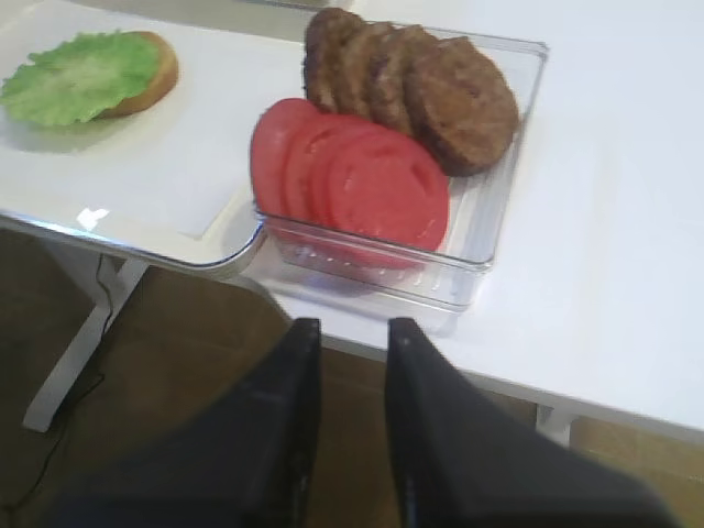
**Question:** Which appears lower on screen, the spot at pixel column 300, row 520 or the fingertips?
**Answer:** the spot at pixel column 300, row 520

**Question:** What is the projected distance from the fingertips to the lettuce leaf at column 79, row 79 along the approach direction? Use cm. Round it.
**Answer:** 32

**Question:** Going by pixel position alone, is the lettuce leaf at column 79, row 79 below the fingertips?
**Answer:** no

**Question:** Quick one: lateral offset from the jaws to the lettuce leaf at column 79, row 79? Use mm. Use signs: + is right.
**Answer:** -206

